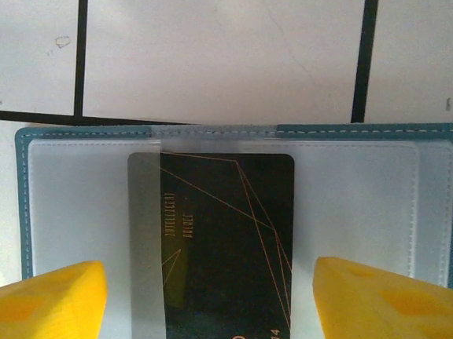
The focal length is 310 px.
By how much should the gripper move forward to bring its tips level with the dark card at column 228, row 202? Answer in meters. roughly 0.017 meters
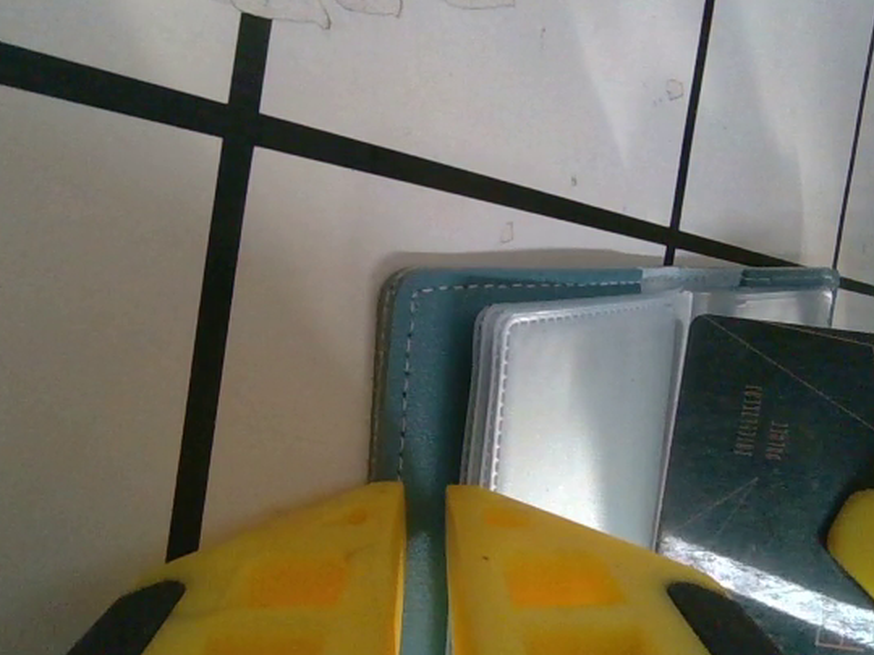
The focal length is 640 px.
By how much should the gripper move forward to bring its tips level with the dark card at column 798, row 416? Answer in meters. roughly 0.034 meters
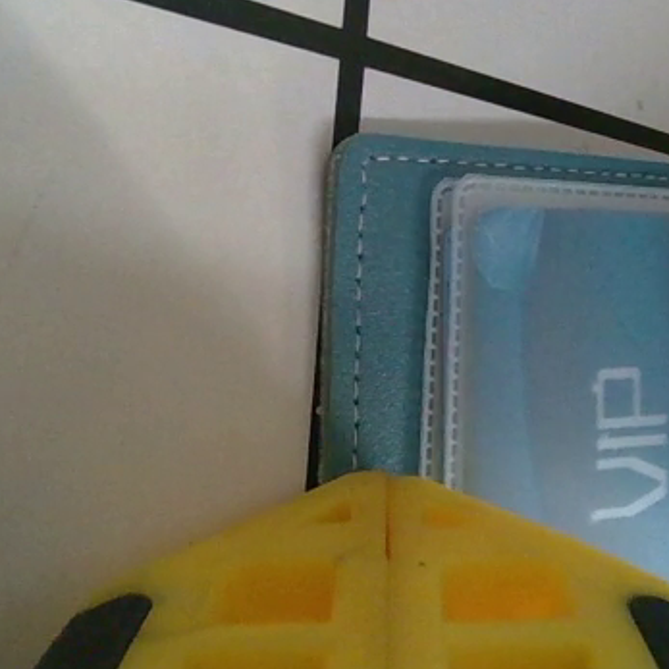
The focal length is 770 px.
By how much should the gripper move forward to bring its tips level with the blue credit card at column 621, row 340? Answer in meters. roughly 0.021 meters
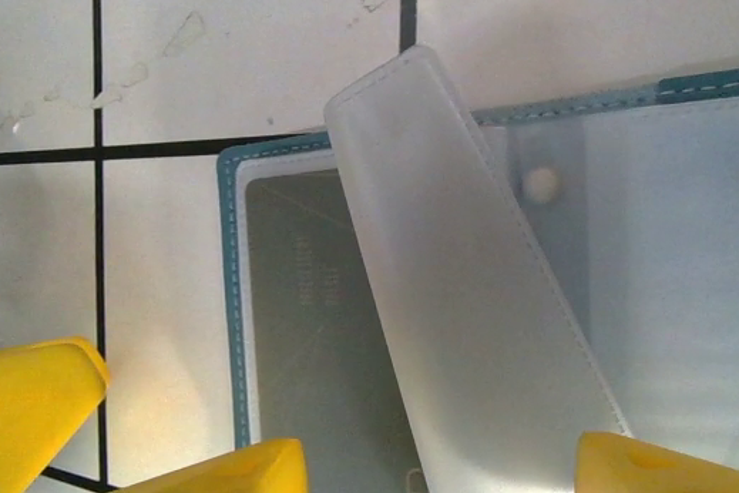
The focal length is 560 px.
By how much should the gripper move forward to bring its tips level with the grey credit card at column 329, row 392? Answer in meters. roughly 0.025 meters
